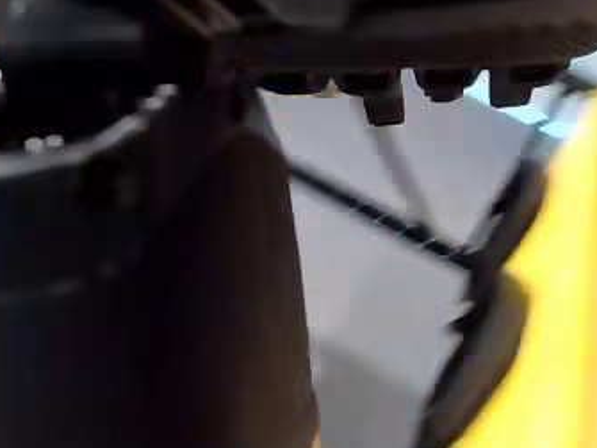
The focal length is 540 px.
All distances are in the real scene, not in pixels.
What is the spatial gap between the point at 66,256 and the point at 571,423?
0.408 m

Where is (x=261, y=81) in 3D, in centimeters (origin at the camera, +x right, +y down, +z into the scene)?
(-0.6, -2.3, 8.6)

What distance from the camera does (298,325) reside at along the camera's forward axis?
84mm

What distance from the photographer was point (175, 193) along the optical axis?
0.053 m

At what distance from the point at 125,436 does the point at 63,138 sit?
0.094ft

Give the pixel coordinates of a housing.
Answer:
[478,354]

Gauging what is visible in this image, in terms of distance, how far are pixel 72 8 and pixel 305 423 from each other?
7.0 centimetres

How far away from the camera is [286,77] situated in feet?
0.289

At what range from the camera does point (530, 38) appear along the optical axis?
0.200 feet

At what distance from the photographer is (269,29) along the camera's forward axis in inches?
2.43

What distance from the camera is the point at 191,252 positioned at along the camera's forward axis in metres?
0.056

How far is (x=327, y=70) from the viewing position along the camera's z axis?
71mm

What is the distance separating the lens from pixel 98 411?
5.2 cm

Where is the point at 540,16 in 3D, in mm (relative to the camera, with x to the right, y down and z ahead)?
(27, -23, 56)
